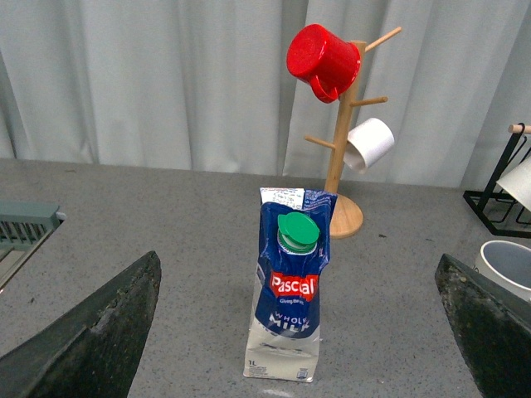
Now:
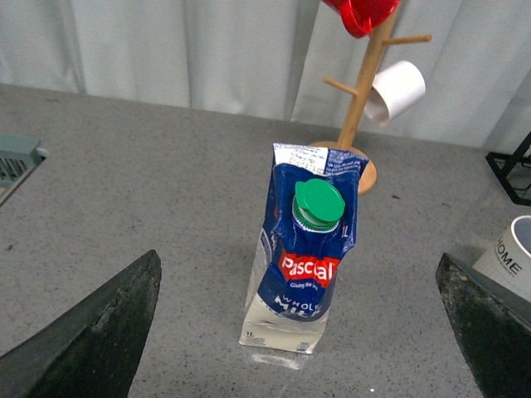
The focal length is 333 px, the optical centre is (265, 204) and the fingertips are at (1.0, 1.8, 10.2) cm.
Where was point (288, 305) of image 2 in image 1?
[280, 321]
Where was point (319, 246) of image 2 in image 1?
[302, 266]
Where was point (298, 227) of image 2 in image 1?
[282, 251]
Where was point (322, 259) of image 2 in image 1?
[304, 277]
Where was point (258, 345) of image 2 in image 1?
[261, 375]
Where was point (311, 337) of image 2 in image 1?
[308, 361]
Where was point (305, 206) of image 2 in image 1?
[286, 232]
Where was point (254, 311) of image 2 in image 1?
[253, 335]
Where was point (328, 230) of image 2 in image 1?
[307, 252]
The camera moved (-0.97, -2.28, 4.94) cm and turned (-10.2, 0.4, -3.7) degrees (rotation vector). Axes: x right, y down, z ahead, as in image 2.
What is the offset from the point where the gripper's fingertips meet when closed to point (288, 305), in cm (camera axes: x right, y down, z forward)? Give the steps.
Same point in image 1: (280, 321)
Lens distortion: small
Without the rotation = (280, 321) rotated by (10.2, -0.4, 3.7) degrees = (272, 258)
Disparity in y = 258 - 305 = -47 px
Pixels from centre = 258 - 204 = 54 px
Depth = (focal length * move down - pixels from centre * move ahead) / disparity = (333 * (-2.28) - 54 * 4.94) / (-47) = (-759.24 - 266.76) / (-47) = -1026 / (-47) = 21.8 cm
Right of the camera = (x - centre x) * depth / focal length = (288 - 265) * 21.8 / 333 = 1.5 cm
Down from the camera = (y - centre y) * depth / focal length = (305 - 204) * 21.8 / 333 = 6.6 cm
Offset = (right, down, depth) - fingertips = (1.5, 6.6, 21.8) - (1.0, 1.8, 10.2) = (0.5, 4.8, 11.6) cm
Is that point where the fingertips would close? no
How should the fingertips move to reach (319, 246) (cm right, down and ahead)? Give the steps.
Same point in image 1: (302, 266)
Lens distortion: small
Without the rotation = (302, 266) rotated by (10.2, -0.4, 3.7) degrees = (297, 208)
Disparity in y = 208 - 246 = -38 px
Pixels from centre = 208 - 204 = 4 px
Depth = (focal length * move down - pixels from centre * move ahead) / disparity = (333 * (-2.28) - 4 * 4.94) / (-38) = (-759.24 - 19.76) / (-38) = -779 / (-38) = 20.5 cm
Right of the camera = (x - centre x) * depth / focal length = (319 - 265) * 20.5 / 333 = 3.3 cm
Down from the camera = (y - centre y) * depth / focal length = (246 - 204) * 20.5 / 333 = 2.6 cm
Offset = (right, down, depth) - fingertips = (3.3, 2.6, 20.5) - (1.0, 1.8, 10.2) = (2.3, 0.8, 10.3) cm
Is that point where the fingertips would close? no
